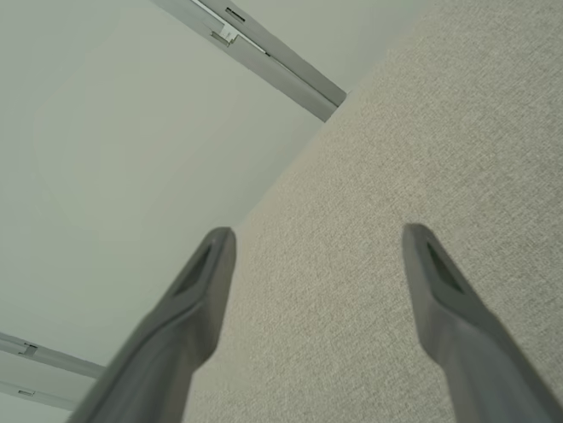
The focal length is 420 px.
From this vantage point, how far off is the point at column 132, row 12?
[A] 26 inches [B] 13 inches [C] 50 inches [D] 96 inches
[A]
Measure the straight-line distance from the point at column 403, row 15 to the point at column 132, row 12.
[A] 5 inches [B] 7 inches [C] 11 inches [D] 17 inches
[D]
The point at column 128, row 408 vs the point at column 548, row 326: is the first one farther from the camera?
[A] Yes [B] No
[B]
